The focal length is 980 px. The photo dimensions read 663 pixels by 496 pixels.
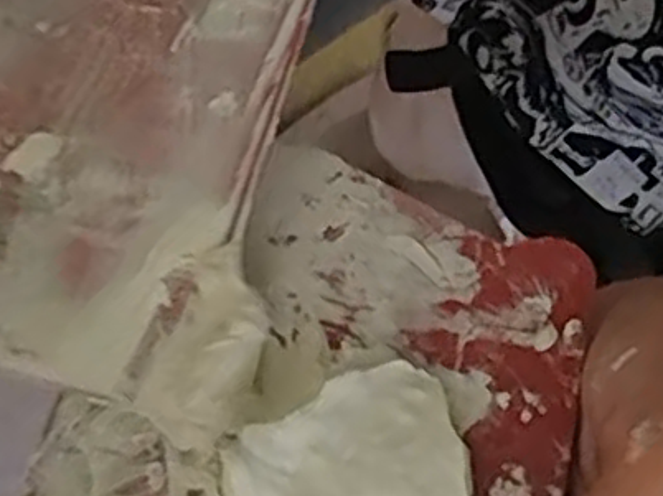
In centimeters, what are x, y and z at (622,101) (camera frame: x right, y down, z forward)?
(11.0, -5.5, 35.7)

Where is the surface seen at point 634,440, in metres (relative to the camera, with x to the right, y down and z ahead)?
(0.067, 0.042, 0.219)

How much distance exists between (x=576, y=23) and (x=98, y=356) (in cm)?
21.5

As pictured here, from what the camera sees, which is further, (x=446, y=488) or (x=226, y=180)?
(x=226, y=180)

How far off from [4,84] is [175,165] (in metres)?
0.052

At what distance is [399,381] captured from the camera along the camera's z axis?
24.4 centimetres

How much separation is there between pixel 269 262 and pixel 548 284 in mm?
76

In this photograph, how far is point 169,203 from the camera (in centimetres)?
26.2

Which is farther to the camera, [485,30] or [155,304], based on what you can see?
[485,30]

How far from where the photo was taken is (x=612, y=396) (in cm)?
22.8

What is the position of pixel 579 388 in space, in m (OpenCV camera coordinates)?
(0.062, 0.035, 0.248)

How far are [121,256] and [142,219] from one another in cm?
1.1

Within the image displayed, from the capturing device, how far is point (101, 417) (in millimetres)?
267

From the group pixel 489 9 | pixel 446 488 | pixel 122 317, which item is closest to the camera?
pixel 446 488

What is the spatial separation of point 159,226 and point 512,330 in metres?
0.096

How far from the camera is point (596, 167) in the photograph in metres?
0.431

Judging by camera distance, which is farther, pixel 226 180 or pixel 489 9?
pixel 489 9

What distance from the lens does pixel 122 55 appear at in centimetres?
26.7

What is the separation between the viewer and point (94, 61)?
26.7 centimetres

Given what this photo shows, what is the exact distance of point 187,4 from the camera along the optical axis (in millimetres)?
269

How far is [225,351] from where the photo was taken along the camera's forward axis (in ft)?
0.813

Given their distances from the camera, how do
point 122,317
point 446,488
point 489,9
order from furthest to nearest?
point 489,9, point 122,317, point 446,488

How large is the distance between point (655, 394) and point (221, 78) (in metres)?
0.137
